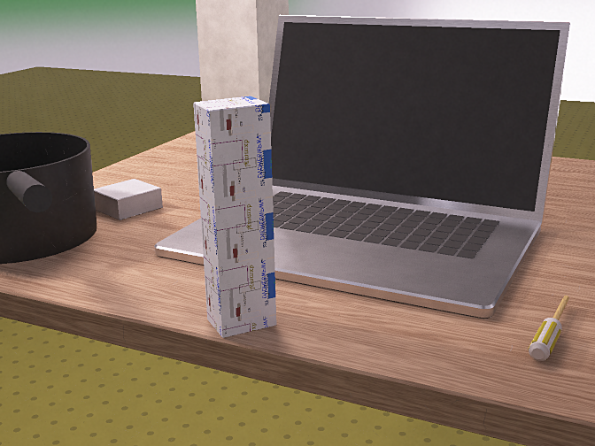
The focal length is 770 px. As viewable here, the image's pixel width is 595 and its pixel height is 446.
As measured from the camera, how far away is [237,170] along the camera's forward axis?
0.579m

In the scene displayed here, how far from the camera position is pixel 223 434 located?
168.2 cm

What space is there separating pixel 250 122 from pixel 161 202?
14.79 inches

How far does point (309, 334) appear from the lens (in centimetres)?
62.3

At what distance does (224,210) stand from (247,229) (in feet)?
0.086

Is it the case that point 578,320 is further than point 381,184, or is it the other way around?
point 381,184

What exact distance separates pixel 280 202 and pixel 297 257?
6.67 inches

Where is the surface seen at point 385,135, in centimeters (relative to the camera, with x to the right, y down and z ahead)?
(10.2, -10.1, 89.6)

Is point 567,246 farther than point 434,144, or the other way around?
point 434,144

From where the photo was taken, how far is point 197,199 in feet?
3.125

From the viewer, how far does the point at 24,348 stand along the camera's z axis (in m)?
2.054

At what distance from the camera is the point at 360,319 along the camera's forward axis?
25.44 inches

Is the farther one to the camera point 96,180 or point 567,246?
point 96,180

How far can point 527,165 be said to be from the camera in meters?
0.829

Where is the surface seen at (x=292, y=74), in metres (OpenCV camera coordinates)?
(-0.006, -0.181, 0.946)

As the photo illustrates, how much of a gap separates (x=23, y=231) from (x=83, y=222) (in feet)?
0.227

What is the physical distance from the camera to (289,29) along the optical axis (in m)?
0.946
